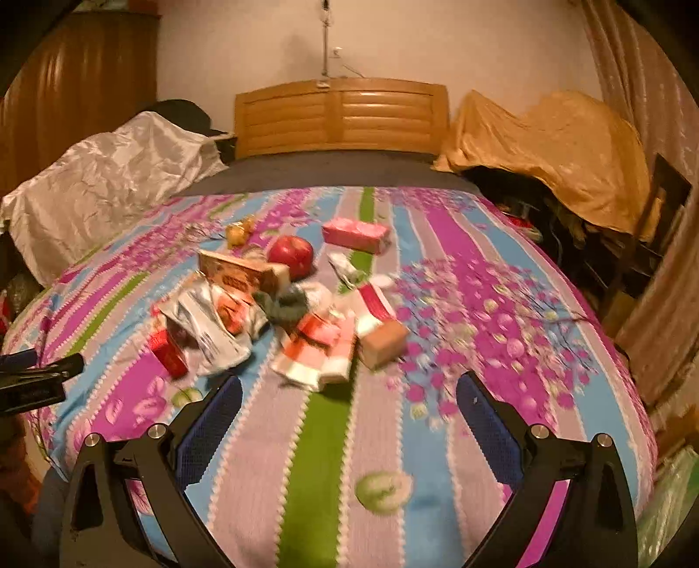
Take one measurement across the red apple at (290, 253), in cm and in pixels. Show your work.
Physical size ≈ 7.9 cm
Opposite edges: (275, 240), (311, 271)
Apparent size = √((311 - 275)² + (271 - 240)²) = 48 px
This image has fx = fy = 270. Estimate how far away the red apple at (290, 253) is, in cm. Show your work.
Depth = focal length · physical size / apparent size = 270 · 7.9 / 48 = 44.4 cm
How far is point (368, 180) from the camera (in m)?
1.001
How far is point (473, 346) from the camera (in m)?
0.297
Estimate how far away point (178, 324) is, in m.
0.290
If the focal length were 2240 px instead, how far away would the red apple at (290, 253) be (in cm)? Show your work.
Depth = focal length · physical size / apparent size = 2240 · 7.9 / 48 = 368.7 cm
